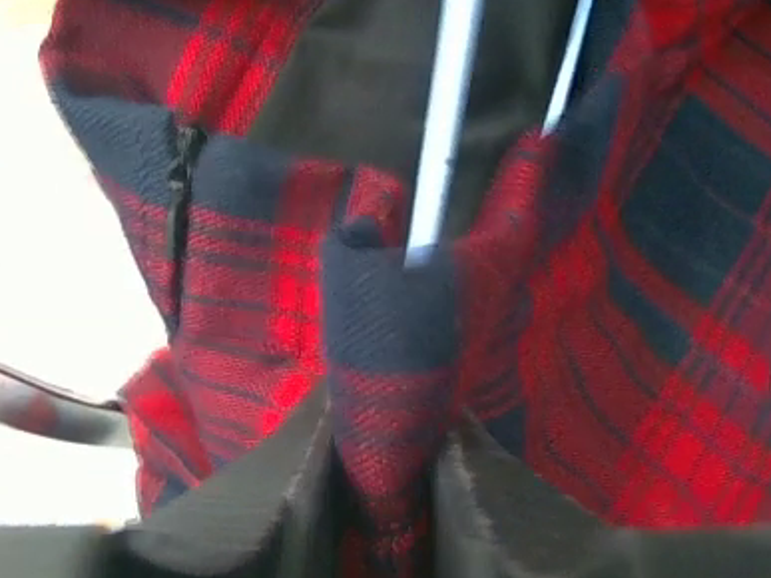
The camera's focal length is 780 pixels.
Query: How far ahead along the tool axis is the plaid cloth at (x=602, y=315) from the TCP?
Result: 2.0 inches.
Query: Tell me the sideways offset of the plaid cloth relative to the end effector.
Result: That's 2.3 inches right.
